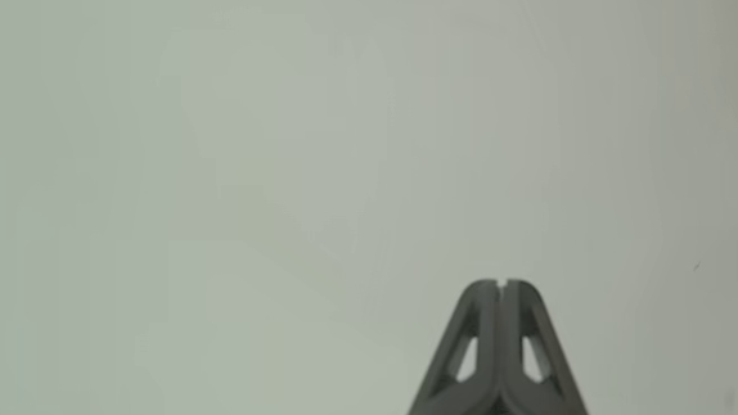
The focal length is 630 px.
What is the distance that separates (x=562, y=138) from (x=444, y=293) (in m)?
0.22

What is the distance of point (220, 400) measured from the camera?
2.670 feet

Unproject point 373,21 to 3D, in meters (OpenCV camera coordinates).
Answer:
(0.006, -0.174, 0.614)

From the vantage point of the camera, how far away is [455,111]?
0.63 meters

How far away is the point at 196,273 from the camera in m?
0.75

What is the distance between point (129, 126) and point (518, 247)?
0.41m

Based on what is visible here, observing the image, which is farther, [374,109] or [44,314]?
[44,314]

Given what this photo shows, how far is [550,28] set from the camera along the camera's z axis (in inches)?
23.15

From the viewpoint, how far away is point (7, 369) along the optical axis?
0.83m

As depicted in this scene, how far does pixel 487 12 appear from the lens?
0.59 meters

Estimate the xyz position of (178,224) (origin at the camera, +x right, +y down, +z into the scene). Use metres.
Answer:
(-0.199, 0.020, 0.727)

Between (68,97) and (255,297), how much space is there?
0.27 m

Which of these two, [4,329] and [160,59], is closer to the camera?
[160,59]

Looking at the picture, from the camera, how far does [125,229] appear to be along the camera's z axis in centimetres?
73.8

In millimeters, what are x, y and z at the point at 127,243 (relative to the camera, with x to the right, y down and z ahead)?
(-256, 41, 746)

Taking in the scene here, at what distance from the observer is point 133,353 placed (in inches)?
31.62

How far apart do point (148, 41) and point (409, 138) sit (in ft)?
0.85

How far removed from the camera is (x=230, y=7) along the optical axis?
63.2 cm

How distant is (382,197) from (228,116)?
170 mm

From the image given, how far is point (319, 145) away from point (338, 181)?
0.04 m
